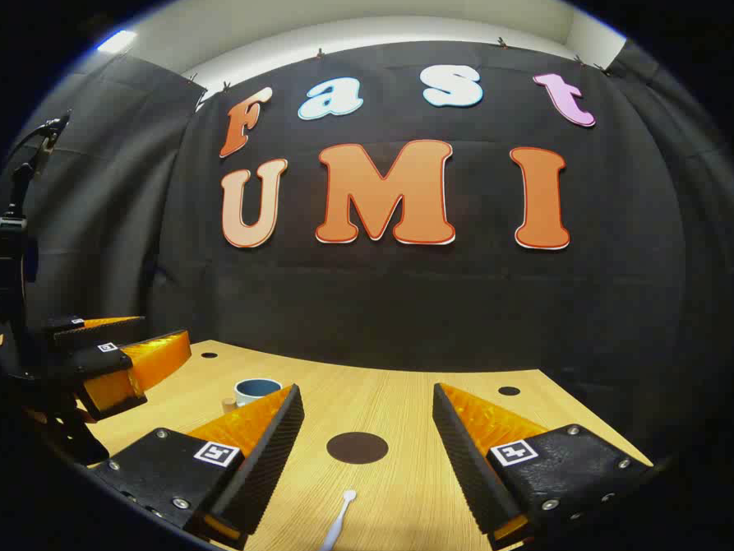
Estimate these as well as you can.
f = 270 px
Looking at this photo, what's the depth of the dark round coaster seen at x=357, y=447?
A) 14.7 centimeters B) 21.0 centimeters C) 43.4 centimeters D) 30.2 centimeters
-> D
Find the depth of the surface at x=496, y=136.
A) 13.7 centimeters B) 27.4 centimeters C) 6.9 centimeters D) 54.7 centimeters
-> D
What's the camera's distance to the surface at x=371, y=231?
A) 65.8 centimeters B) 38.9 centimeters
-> A
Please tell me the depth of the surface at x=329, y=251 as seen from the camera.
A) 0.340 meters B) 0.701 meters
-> B
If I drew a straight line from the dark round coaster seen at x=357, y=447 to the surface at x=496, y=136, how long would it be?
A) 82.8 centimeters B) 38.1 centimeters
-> A
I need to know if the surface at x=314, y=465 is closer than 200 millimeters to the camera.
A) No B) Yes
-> A
